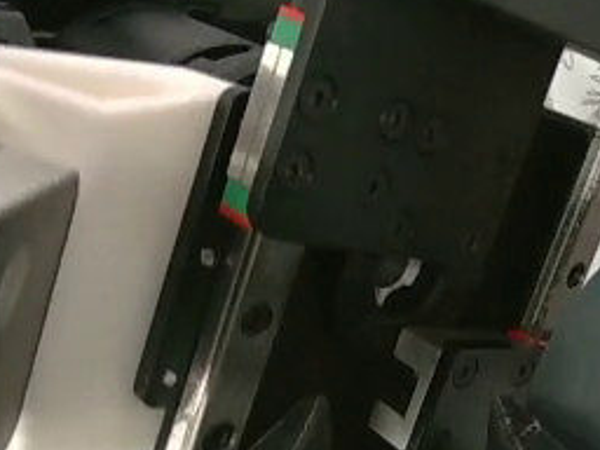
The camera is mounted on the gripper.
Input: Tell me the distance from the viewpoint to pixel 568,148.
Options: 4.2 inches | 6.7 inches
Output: 6.7 inches
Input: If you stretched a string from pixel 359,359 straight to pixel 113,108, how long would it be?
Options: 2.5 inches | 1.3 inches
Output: 2.5 inches
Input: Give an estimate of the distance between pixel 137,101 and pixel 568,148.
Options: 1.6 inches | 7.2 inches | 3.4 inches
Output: 3.4 inches
